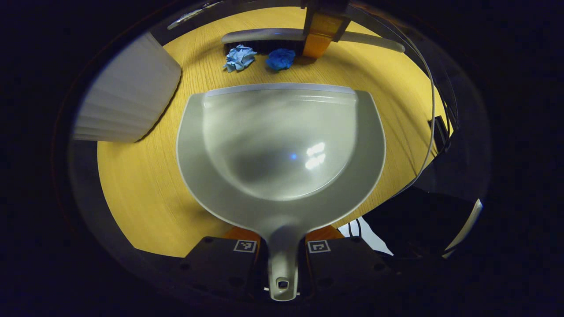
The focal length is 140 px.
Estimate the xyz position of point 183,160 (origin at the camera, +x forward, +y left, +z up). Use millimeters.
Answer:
(108, 92, 0)

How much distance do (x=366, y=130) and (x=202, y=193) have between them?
0.577ft

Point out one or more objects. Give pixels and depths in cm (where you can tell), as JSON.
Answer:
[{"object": "broom", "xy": [264, 37]}, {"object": "pale blue paper ball", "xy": [239, 57], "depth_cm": 11.7}, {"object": "dark blue paper ball", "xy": [281, 59]}, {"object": "wooden desktop", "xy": [146, 185]}, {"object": "white ribbed garbage bin", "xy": [128, 96]}, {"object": "dustpan", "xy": [282, 145], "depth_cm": 13.6}]

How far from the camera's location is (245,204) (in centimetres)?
11.9

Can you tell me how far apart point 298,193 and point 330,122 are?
88mm

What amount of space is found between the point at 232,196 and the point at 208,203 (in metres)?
0.025

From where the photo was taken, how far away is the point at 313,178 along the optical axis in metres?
0.134

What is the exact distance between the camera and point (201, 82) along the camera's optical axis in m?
0.137

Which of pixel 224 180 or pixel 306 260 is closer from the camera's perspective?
pixel 306 260

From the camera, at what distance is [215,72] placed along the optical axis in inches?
5.40

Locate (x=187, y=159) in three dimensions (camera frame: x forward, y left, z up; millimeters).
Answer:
(111, 89, 1)

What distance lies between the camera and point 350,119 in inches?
5.34

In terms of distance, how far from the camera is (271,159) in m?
0.135

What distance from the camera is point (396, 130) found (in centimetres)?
14.3

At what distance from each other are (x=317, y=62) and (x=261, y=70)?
2.99 inches

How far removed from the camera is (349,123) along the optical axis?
0.445ft

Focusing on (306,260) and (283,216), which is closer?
(306,260)
